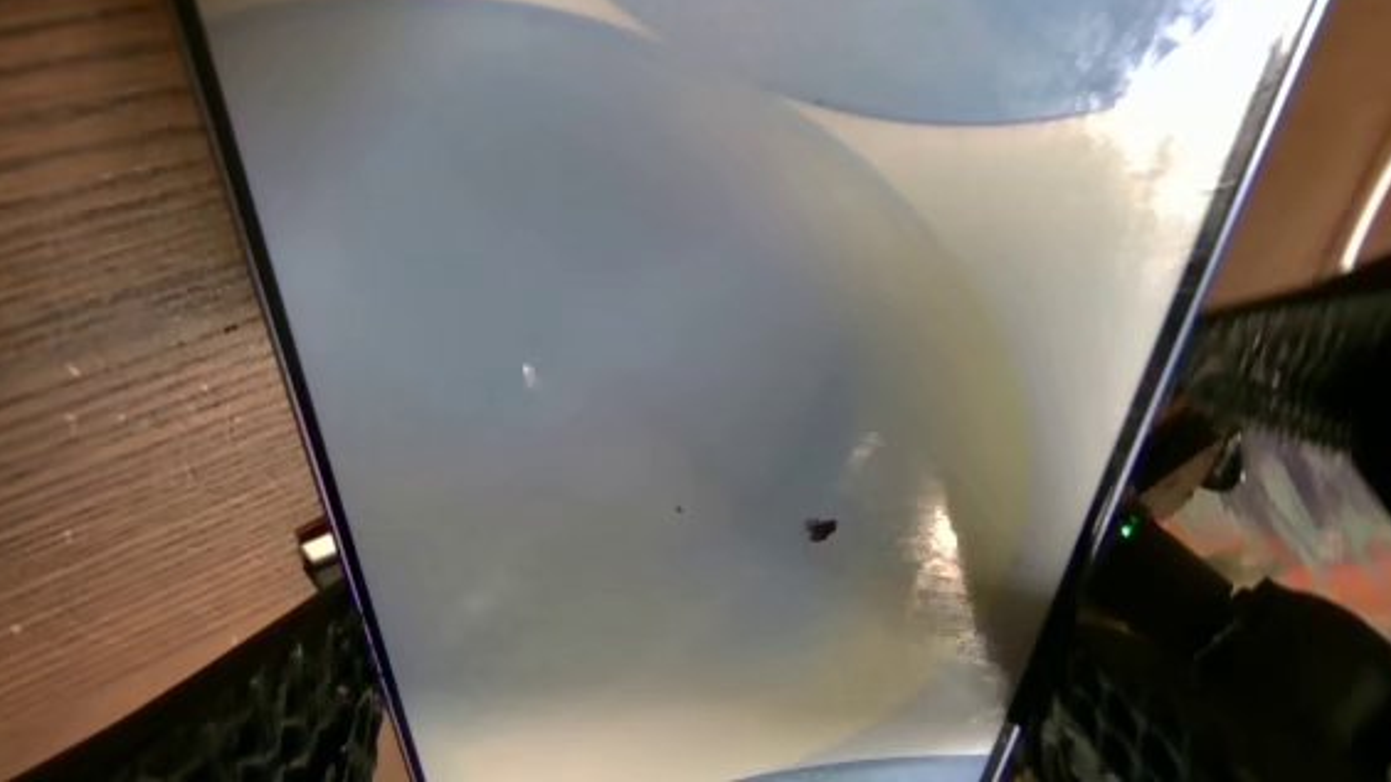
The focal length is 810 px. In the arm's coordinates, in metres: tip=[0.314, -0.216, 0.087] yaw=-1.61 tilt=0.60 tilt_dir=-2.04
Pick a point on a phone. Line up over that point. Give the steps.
Phone: at (738, 178)
Where the gripper would land: (713, 623)
Error right in the image ~ 0.002 m
Error up in the image ~ 0.058 m
Image right, in the arm's axes = (cos(yaw), sin(yaw)) = (cos(-1.61), sin(-1.61)) = (-0.039, -0.999)
Image up, in the arm's axes = (-sin(yaw), cos(yaw)) = (0.999, -0.039)
Move = error right * image right + error up * image up = 0.002 * (-0.039, -0.999) + 0.058 * (0.999, -0.039) = (0.058, -0.004) m
Target = tip + move = (0.314, -0.216) + (0.058, -0.004) = (0.372, -0.220) m
Length of the move = sqrt(0.058**2 + (-0.004)**2) = 0.058 m
Already lined up (within 0.02 m)? 0.058 >= 0.02, so no
